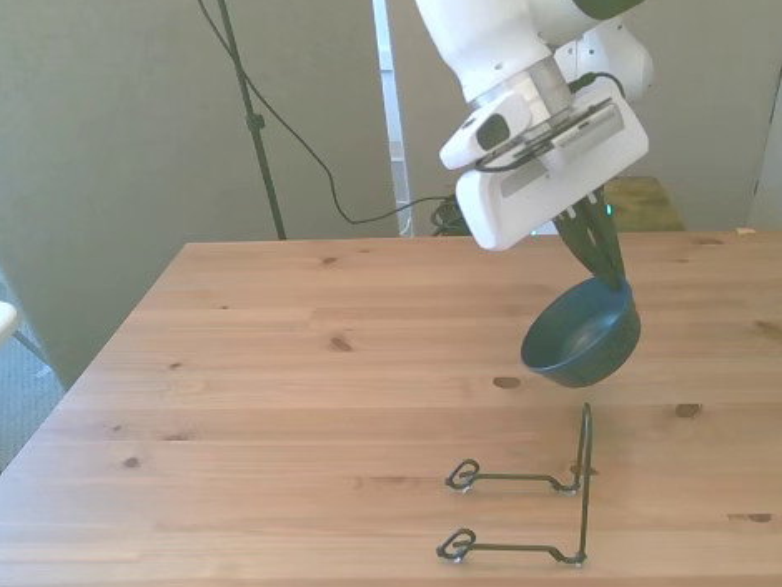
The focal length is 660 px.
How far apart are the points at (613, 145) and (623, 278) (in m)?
0.12
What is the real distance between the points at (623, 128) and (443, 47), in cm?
18.5
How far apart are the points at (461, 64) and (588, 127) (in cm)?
13.1
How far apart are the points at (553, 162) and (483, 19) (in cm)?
13.4
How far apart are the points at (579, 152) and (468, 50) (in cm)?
13.5
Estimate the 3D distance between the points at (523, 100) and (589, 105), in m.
0.08
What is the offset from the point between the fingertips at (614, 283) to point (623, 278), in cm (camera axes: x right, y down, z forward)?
0.6, -0.5, -0.9
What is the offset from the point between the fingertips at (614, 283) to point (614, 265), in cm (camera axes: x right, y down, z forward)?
-0.3, -1.7, -1.2
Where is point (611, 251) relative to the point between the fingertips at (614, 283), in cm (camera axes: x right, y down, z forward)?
-0.6, -3.0, -1.4
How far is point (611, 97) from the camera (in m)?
0.61
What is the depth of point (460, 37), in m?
0.55
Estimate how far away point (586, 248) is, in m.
0.61
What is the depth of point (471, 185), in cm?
54.9
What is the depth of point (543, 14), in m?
0.59
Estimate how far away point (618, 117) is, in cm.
61.6
